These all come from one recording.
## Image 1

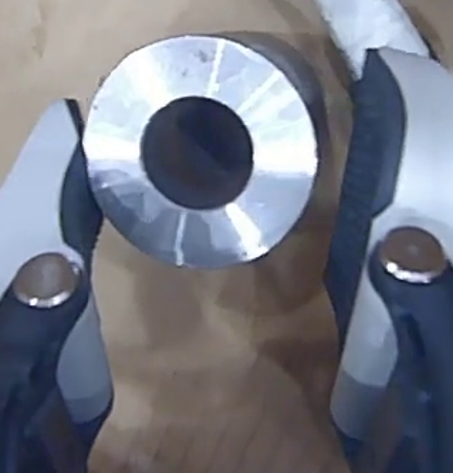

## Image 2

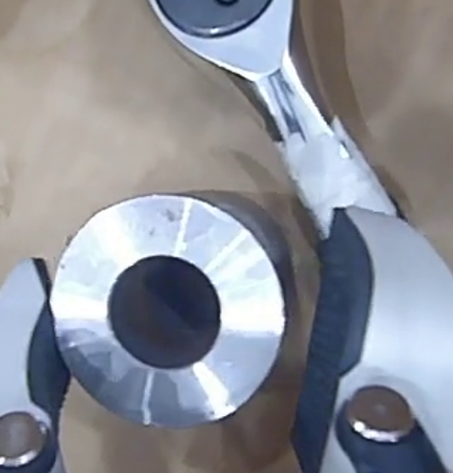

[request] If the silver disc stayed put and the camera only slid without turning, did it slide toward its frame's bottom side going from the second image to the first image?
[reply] Yes.
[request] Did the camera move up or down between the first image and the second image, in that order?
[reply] Up.
